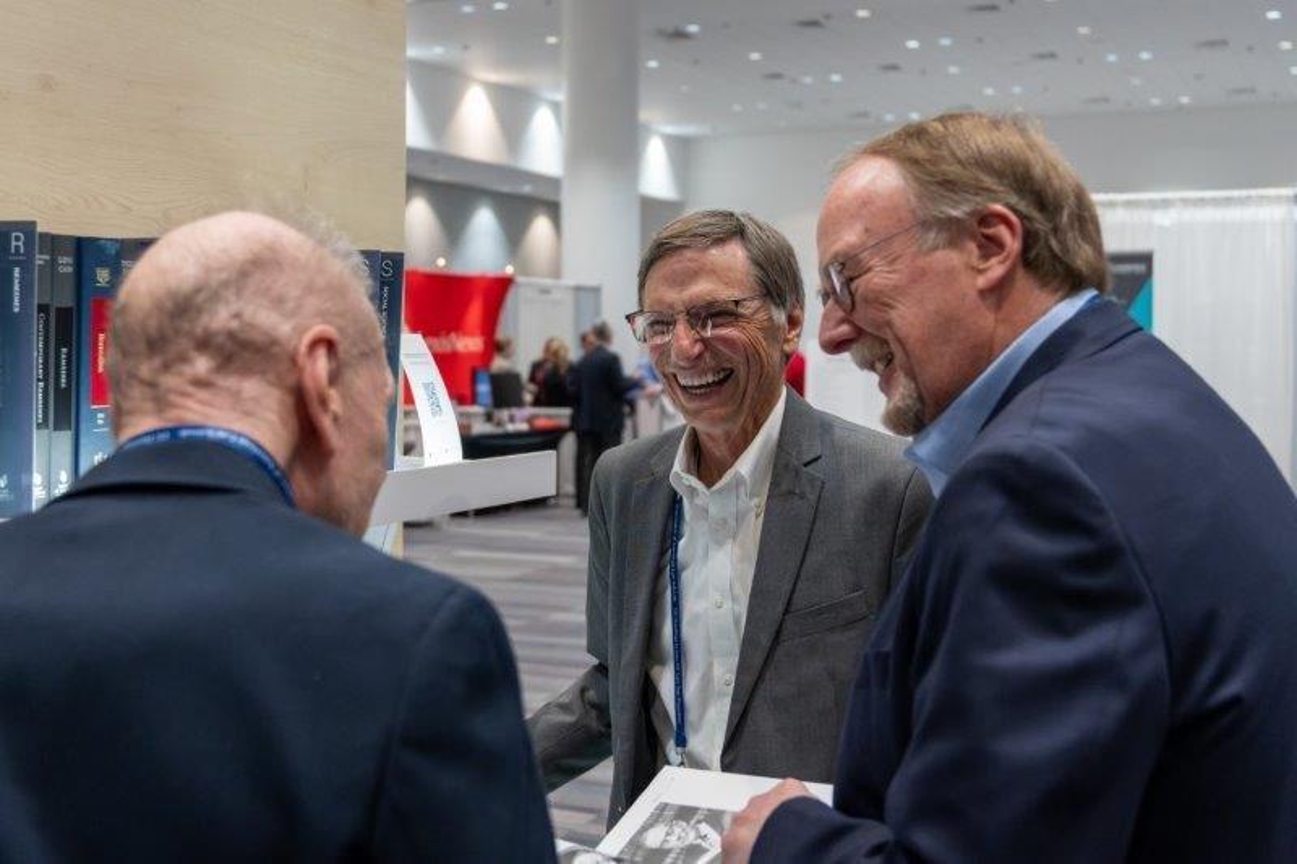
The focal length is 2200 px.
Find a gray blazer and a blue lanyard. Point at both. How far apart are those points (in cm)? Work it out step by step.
Gray blazer: pixel (787, 608), depth ≈ 213.9 cm
Blue lanyard: pixel (676, 637), depth ≈ 216.8 cm
Difference across the image ≈ 11.1 cm
Depth difference = 216.8 − 213.9 = 2.9 cm
Total distance = √(difference across the image² + depth difference²) = √(11.1² + 2.9²) = 11.5 cm
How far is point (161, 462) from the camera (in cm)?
145.5
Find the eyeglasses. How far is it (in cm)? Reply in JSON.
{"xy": [693, 316], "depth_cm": 223.4}
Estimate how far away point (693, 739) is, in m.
2.152
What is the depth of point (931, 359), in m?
1.749
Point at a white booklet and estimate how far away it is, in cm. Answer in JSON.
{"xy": [680, 817], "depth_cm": 188.7}
